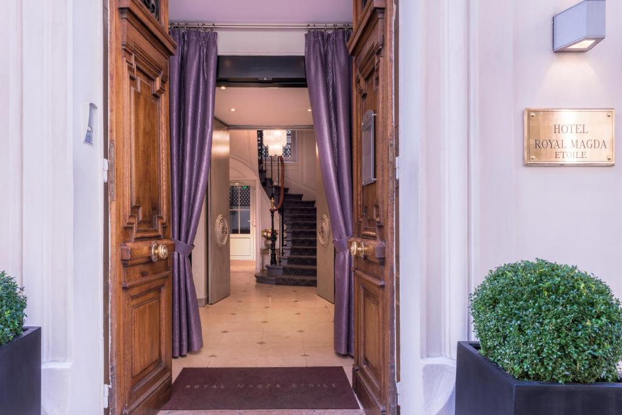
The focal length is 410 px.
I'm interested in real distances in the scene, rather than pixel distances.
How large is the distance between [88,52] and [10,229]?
87 centimetres

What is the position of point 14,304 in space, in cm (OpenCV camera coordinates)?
(-109, 36, 151)

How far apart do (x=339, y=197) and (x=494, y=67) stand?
2101 millimetres

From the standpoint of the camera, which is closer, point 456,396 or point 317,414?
point 456,396

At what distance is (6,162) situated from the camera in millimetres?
1806

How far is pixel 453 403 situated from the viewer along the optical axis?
1.74 m

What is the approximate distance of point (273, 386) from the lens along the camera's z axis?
3.07 m

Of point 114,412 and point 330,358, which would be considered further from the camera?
point 330,358

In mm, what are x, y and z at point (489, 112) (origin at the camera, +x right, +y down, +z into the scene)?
(793, -423, 1820)

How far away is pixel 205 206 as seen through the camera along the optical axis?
19.6 ft

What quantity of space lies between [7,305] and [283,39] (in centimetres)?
347

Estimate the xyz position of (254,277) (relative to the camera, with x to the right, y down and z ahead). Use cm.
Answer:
(-121, 152, 886)

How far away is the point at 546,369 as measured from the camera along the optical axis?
1218mm

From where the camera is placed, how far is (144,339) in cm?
246

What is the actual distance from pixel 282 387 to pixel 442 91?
2362 mm

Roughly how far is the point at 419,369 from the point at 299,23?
135 inches

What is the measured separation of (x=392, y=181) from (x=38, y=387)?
1.76m

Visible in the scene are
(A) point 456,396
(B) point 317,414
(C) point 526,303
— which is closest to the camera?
(C) point 526,303

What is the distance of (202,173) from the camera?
3801mm

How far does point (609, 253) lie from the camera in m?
1.89

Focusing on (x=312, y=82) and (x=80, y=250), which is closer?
(x=80, y=250)

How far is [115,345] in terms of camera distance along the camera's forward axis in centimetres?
208

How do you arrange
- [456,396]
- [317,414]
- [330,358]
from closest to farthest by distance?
[456,396]
[317,414]
[330,358]
